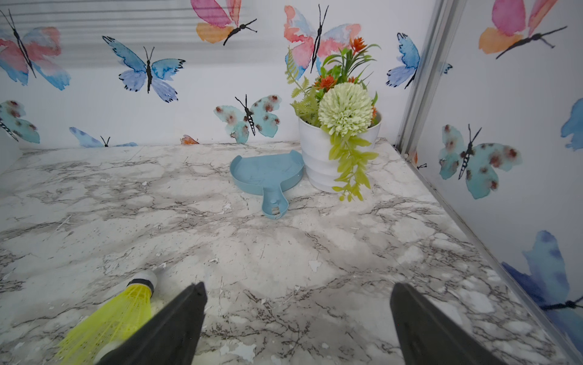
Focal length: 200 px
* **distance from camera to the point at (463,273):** 23.7 centimeters.
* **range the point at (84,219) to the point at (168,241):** 15.0 centimeters.
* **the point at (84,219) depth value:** 30.6 centimeters.
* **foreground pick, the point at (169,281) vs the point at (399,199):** The point at (169,281).
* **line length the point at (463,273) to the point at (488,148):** 20.2 centimeters.
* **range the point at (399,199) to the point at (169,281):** 34.1 centimeters.
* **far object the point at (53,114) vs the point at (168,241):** The point at (53,114).
